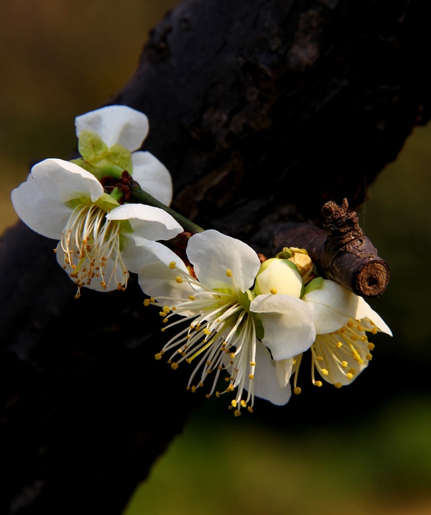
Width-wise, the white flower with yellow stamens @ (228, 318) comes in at 2.9cm.
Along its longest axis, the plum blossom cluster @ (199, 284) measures 5.8cm.
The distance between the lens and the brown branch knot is 10.8cm.
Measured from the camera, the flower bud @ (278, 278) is 10.9cm away.
